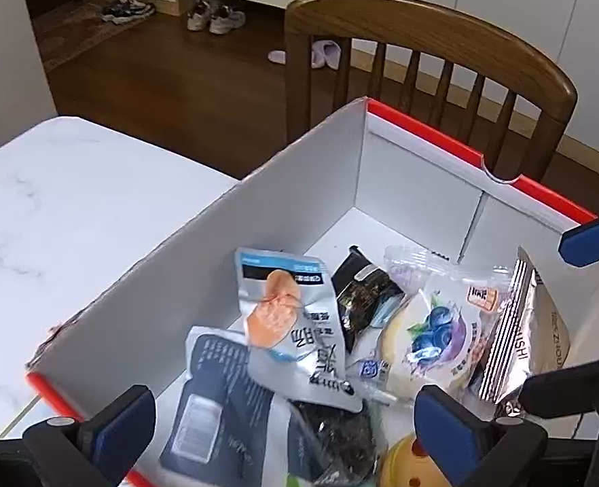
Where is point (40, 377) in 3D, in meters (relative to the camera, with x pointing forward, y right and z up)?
(0.161, -0.119, -0.060)

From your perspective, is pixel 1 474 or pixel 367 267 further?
pixel 367 267

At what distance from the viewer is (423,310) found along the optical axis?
23.6 cm

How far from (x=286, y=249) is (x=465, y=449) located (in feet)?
0.76

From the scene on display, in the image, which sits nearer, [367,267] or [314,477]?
[314,477]

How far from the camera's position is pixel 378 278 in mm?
294

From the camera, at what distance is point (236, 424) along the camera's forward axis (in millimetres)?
211

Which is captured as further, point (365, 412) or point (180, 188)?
point (180, 188)

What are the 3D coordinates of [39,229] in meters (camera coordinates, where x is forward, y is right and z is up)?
(0.342, -0.240, 0.017)

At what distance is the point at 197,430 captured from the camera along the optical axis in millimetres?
195

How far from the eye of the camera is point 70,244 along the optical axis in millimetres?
330

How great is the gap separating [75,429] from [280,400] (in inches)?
6.10

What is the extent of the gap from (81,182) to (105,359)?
250 mm

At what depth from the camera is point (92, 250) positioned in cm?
32.7

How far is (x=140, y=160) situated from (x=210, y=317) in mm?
218

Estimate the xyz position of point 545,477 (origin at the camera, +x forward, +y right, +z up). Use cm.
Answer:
(7.3, 5.7, -5.1)

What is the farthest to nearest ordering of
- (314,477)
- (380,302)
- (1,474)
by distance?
(380,302) > (314,477) > (1,474)

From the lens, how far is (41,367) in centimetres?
16.1

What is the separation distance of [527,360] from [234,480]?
0.18 meters

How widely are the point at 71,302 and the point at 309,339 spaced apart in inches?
7.47

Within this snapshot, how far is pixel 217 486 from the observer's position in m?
0.19

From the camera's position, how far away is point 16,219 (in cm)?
34.9

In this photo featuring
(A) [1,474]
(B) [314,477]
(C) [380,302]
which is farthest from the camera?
(C) [380,302]
